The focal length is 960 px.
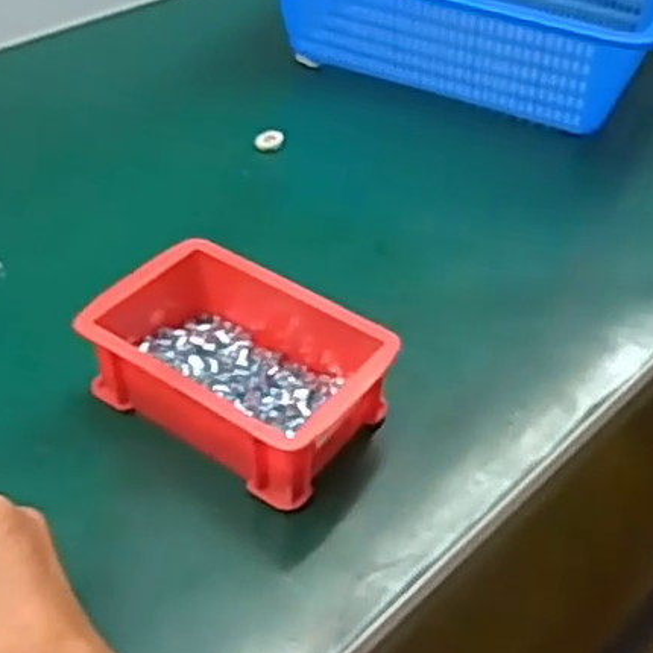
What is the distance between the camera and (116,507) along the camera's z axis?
489 mm

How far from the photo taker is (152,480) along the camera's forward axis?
50.0 cm

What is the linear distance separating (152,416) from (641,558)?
1.02 m

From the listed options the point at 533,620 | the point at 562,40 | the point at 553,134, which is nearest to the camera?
the point at 562,40

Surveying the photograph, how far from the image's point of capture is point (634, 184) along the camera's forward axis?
740 mm

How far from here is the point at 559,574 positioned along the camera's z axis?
1.32 m

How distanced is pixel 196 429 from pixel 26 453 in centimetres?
9.0

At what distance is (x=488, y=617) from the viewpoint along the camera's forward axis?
1307 mm

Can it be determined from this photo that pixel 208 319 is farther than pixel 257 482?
Yes

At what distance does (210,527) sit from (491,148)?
43.9cm

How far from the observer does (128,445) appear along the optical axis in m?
0.52

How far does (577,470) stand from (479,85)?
70.8cm

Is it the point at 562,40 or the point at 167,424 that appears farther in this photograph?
the point at 562,40

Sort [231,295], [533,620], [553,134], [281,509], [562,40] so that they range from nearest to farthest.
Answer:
1. [281,509]
2. [231,295]
3. [562,40]
4. [553,134]
5. [533,620]

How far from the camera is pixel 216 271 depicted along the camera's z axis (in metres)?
0.56

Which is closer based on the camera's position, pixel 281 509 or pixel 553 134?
pixel 281 509

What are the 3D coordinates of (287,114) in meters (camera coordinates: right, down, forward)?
(-0.033, -0.181, 0.806)

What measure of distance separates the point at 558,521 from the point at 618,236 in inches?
28.43

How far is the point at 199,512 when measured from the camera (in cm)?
48.8

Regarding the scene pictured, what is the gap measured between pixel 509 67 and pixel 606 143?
0.11 metres

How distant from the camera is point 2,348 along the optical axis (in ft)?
1.85

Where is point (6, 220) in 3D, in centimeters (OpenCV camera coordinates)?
(-21.5, -7.2, 65.3)

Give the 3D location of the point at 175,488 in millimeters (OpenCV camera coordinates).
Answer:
(-77, 82, 498)
